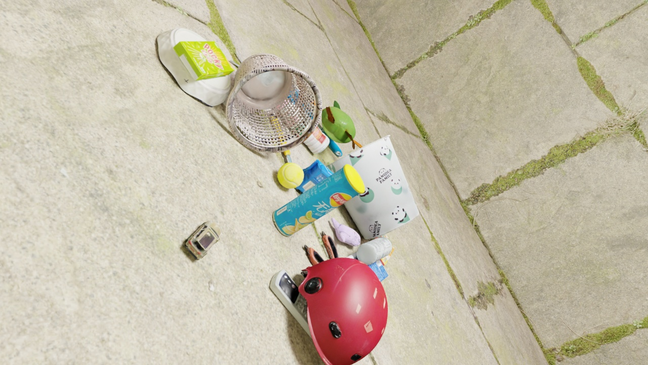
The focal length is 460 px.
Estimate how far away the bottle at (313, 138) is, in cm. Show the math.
Edge pixels: (320, 113), (282, 154)
True span parallel to the image plane ≈ 16.7 cm
Span in the image = √((320 - 282)² + (154 - 113)²) = 56 px
Distance = focal length × true span / span in the image = 460 × 16.7 / 56 = 137.2 cm
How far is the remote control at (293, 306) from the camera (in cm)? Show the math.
Edge pixels: (269, 283), (310, 333)
True span parallel to the image plane ≈ 13.1 cm
Span in the image = √((310 - 269)² + (333 - 283)²) = 65 px
Distance = focal length × true span / span in the image = 460 × 13.1 / 65 = 92.7 cm
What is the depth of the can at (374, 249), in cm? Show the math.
Edge pixels: (356, 258), (390, 241)
True span parallel to the image plane ≈ 10.5 cm
Span in the image = √((390 - 356)² + (258 - 241)²) = 38 px
Distance = focal length × true span / span in the image = 460 × 10.5 / 38 = 127.1 cm
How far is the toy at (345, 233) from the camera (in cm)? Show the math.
Edge pixels: (329, 223), (360, 240)
True span parallel to the image plane ≈ 9.7 cm
Span in the image = √((360 - 329)² + (240 - 223)²) = 35 px
Distance = focal length × true span / span in the image = 460 × 9.7 / 35 = 127.5 cm
